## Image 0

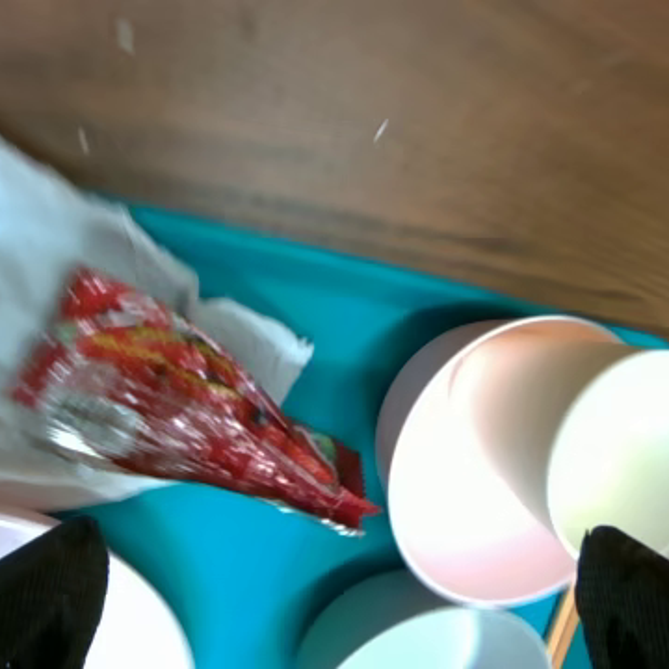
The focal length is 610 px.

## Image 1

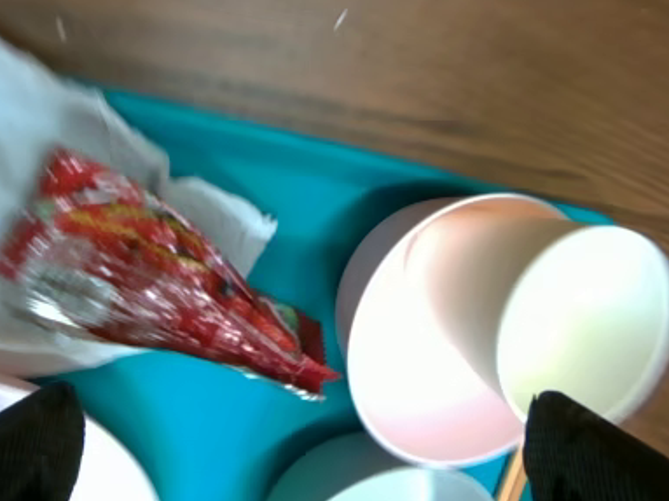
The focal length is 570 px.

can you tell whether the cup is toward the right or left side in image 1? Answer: right
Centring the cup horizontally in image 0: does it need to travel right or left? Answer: left
